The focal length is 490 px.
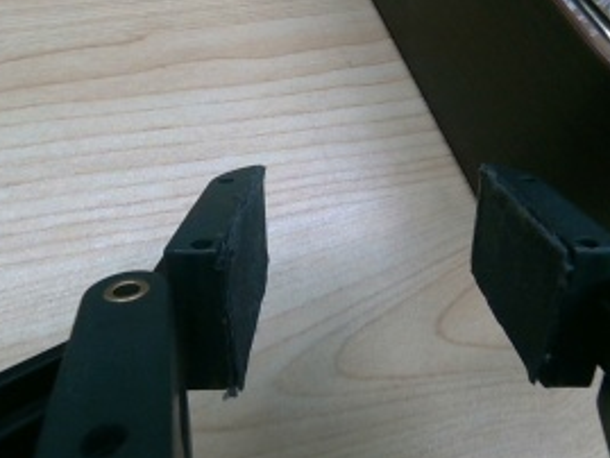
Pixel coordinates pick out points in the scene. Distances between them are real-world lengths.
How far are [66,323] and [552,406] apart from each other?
12.4 cm

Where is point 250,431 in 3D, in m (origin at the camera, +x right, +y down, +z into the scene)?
(-0.012, 0.047, 0.115)

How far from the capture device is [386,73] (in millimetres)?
177

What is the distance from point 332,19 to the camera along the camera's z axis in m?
0.19

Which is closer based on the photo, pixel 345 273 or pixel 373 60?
pixel 345 273

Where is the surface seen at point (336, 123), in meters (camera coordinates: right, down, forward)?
(0.011, -0.035, 0.163)

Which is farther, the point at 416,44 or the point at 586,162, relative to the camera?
the point at 416,44

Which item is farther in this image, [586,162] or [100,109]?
[100,109]

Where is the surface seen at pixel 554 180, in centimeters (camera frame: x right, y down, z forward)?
(6.2, -1.2, 11.9)

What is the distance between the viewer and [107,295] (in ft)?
0.23

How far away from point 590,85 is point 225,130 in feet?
0.34

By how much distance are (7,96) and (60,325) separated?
0.08 metres

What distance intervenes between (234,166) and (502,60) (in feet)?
0.27

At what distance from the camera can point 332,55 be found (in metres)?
0.18

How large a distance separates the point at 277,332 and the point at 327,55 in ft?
0.34

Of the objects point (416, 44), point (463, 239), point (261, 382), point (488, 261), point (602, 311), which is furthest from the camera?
point (416, 44)

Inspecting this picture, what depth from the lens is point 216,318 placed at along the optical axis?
75 mm

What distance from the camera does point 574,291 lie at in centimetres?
7.1

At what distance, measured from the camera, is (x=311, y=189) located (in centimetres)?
15.0

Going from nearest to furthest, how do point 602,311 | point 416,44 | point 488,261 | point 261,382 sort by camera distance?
1. point 602,311
2. point 488,261
3. point 261,382
4. point 416,44

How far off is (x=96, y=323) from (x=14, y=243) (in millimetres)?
86

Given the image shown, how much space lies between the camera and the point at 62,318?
0.412ft

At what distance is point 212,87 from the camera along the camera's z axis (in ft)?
0.55
